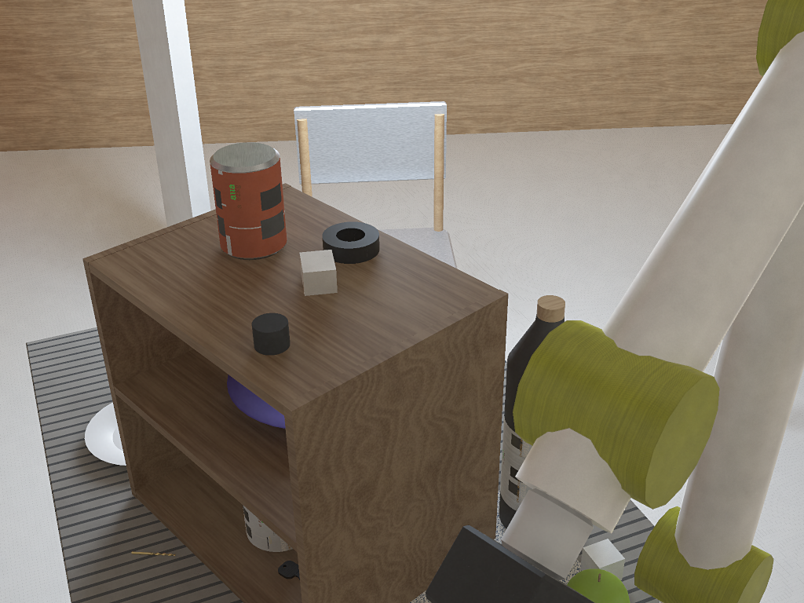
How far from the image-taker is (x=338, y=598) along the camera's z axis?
1002 millimetres

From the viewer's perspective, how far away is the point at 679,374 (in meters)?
0.598

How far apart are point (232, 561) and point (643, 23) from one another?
3945mm

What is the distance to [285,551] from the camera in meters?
1.156

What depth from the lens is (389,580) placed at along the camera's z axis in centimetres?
105.6

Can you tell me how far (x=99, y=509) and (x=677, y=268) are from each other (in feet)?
2.852

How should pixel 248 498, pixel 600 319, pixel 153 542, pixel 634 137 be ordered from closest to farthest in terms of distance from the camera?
pixel 248 498 → pixel 153 542 → pixel 600 319 → pixel 634 137

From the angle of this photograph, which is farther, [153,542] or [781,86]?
[153,542]

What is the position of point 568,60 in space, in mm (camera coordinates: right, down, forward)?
(775, -1124, 4581)

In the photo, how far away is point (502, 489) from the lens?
3.876 feet

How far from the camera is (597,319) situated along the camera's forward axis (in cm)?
332.4

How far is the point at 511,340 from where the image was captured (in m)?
3.225

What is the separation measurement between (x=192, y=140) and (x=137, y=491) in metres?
1.928

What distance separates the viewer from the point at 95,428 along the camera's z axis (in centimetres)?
135.7

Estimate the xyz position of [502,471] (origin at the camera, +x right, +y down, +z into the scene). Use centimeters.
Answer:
(12.0, 20.4, 117.5)

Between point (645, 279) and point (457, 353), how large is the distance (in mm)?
357

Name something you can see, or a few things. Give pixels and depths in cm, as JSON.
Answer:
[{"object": "key", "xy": [289, 570], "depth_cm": 112.7}, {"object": "block", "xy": [318, 272], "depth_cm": 99.4}]

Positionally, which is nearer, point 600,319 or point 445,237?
point 445,237
